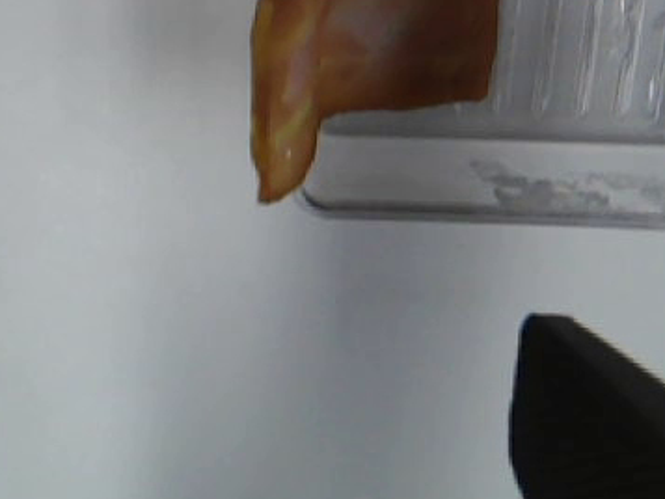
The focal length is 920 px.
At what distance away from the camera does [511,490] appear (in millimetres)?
307

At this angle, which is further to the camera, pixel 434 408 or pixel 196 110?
pixel 434 408

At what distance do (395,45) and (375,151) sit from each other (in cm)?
3.2

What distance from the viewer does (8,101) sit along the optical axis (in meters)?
0.248

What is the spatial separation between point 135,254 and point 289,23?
0.119 m

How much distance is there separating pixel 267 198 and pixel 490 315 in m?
0.129

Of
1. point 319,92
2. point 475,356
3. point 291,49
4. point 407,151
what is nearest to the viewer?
point 291,49

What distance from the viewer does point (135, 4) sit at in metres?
0.242

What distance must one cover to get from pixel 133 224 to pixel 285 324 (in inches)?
2.17

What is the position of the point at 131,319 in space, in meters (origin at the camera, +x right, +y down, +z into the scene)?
(-0.060, 0.021, 0.276)

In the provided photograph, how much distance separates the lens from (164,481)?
0.296m

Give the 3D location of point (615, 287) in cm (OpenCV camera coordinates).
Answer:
(8.3, 1.0, 28.6)

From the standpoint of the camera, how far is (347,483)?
0.989 feet

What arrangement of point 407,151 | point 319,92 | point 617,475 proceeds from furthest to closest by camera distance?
point 407,151
point 319,92
point 617,475

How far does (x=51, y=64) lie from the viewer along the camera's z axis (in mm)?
246

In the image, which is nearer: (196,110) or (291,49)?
(291,49)

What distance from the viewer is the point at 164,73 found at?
25.0cm

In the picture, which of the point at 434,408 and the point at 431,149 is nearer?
the point at 431,149

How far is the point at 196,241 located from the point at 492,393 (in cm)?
10.2

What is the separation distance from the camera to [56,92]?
0.816ft

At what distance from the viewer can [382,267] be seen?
277mm

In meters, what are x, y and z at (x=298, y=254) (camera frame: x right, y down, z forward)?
(-0.010, 0.001, 0.273)

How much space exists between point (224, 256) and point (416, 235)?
5.7 cm
